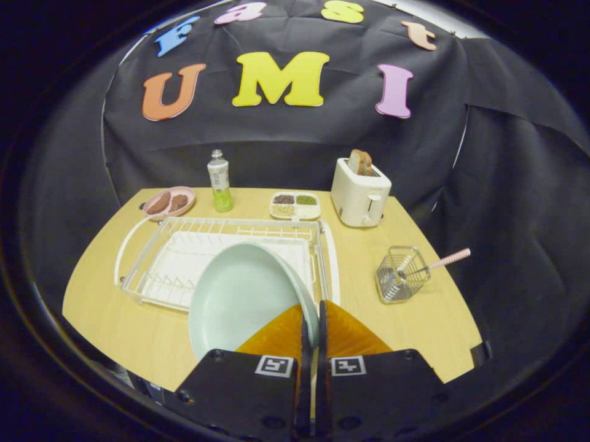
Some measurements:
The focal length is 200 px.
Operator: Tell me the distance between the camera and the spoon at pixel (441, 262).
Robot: About 10.4 inches.
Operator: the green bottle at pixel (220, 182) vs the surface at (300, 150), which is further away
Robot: The surface at (300, 150).
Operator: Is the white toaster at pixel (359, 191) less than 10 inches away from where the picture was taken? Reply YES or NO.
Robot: NO.
